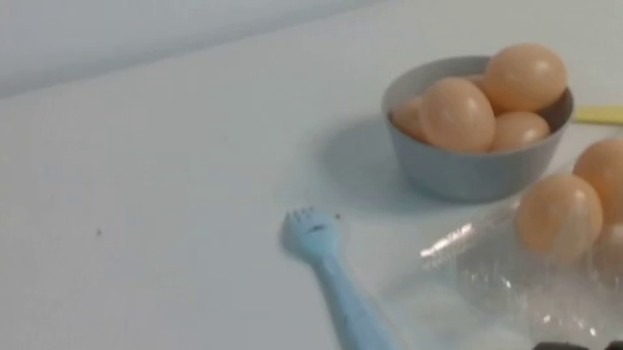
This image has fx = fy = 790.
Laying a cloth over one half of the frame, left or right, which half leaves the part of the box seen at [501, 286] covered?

right

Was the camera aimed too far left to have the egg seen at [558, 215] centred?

yes

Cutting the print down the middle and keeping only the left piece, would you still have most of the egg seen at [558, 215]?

no

